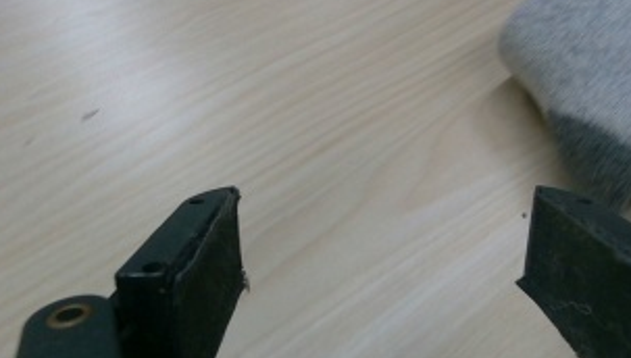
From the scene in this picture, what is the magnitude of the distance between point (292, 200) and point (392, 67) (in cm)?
10.4

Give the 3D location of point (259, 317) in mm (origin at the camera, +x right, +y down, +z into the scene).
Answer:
(-22, 54, 177)

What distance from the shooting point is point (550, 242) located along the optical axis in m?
0.09

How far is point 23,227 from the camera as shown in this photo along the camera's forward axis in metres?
0.21

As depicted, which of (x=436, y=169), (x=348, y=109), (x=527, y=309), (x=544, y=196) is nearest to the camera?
(x=544, y=196)

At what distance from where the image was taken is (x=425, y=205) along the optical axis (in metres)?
0.20

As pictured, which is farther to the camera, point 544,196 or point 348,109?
point 348,109

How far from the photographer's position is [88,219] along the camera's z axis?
0.699 ft

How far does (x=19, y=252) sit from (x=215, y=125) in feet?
0.34

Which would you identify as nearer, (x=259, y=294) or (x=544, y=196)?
(x=544, y=196)

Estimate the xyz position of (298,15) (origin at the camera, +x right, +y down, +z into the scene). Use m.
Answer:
(-0.010, -0.107, 0.298)

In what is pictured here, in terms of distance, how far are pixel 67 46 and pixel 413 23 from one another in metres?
0.22

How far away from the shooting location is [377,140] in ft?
0.74

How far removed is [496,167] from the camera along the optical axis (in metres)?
0.21

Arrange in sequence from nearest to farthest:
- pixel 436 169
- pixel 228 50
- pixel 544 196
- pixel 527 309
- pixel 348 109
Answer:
1. pixel 544 196
2. pixel 527 309
3. pixel 436 169
4. pixel 348 109
5. pixel 228 50

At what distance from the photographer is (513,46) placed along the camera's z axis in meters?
0.21

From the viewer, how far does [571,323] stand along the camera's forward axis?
8.3 centimetres

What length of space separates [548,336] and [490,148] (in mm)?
91

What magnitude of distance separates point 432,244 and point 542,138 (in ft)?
0.28

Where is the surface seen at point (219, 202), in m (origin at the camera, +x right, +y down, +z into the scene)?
(-0.019, 0.005, 0.094)

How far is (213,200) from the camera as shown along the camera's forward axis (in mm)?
96

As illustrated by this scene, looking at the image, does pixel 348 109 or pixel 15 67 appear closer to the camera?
pixel 348 109

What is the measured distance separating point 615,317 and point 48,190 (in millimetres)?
236
